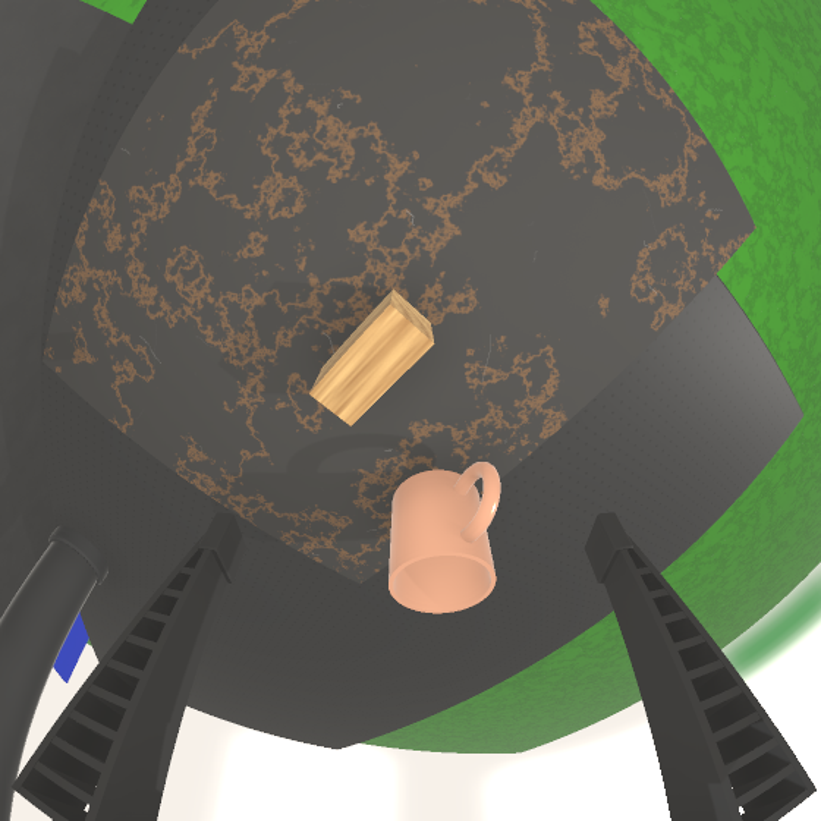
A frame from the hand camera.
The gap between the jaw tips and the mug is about 119 millimeters.
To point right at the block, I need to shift 21 millimeters left and 15 millimeters up.
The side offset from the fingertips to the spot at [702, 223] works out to 187 millimeters right.
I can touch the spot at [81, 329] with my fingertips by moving 250 millimeters left, 35 millimeters up and 139 millimeters forward.
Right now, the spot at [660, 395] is 233 millimeters from the gripper tips.
